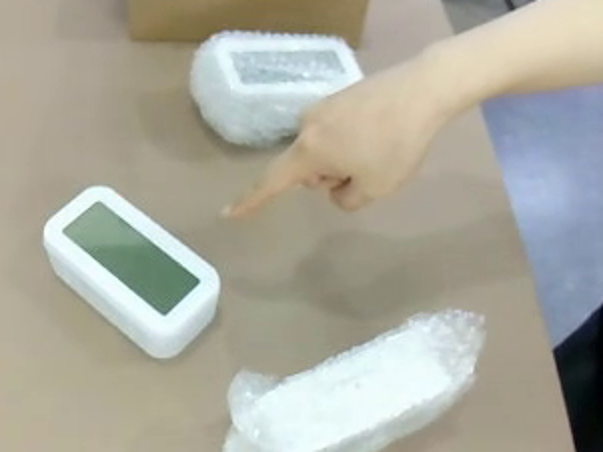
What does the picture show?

A hand points over a brown table holding an unwrapped white device with a blank screen, two items in bubble wrap, and part of a cardboard box.

What depth would a depth sensor at the camera report for the bare white clock located at column 133, row 275? Round it.

52 centimetres from the camera.

How far does the spot at pixel column 251, row 25 sit from the spot at pixel column 251, row 349? Round it.

35 centimetres or so.

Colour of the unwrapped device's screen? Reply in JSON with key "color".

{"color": "green"}

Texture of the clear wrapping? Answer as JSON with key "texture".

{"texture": "bubbly"}

